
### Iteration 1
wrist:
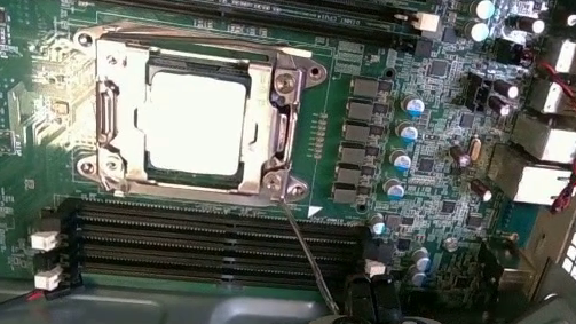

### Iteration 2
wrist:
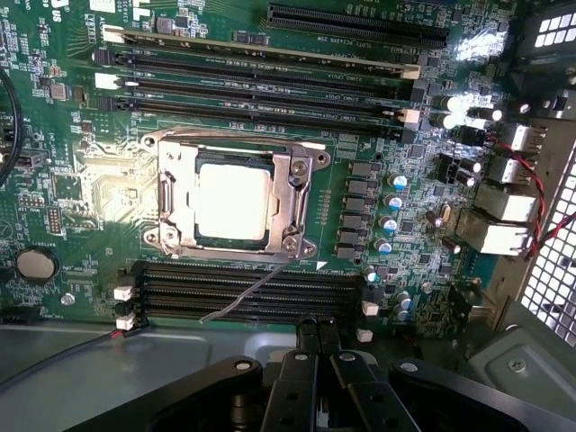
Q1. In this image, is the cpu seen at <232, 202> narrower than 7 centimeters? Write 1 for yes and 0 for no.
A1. 1

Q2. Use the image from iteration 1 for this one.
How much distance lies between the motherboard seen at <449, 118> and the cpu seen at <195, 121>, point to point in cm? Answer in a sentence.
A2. The direct distance between the motherboard seen at <449, 118> and the cpu seen at <195, 121> works out to 11.3 centimeters.

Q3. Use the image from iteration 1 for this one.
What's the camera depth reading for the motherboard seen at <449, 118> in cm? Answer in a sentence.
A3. The camera sees the motherboard seen at <449, 118> at a depth of 20.8 centimeters.

